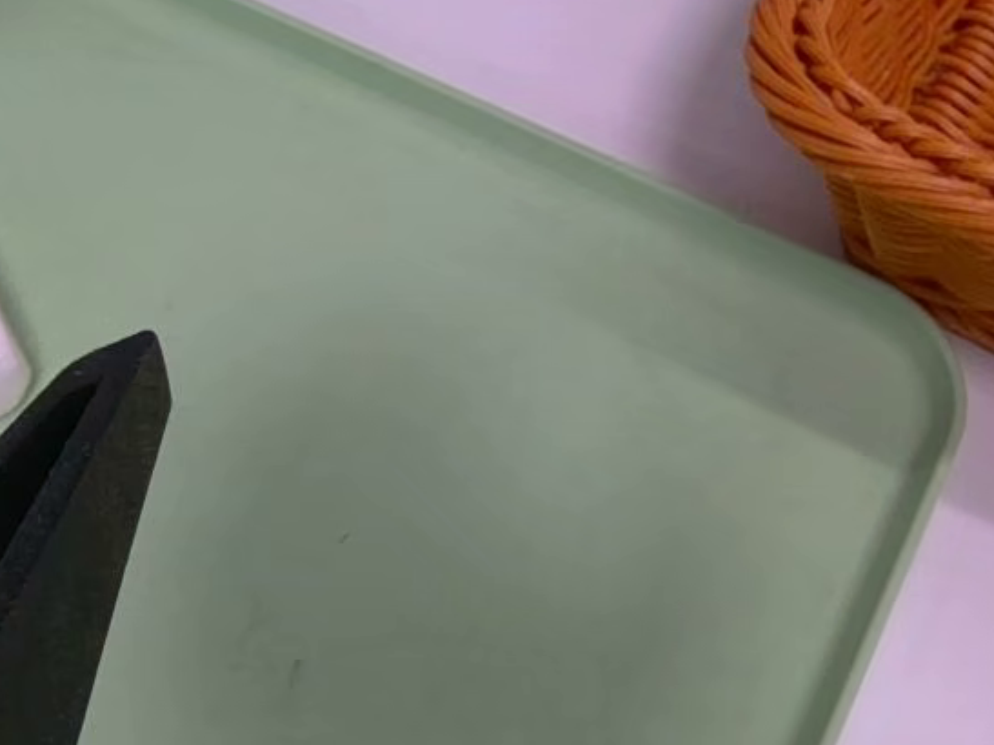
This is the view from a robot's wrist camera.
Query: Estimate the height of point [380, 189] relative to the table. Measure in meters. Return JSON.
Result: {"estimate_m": 0.00}
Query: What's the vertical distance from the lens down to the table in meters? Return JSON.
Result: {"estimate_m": 0.26}
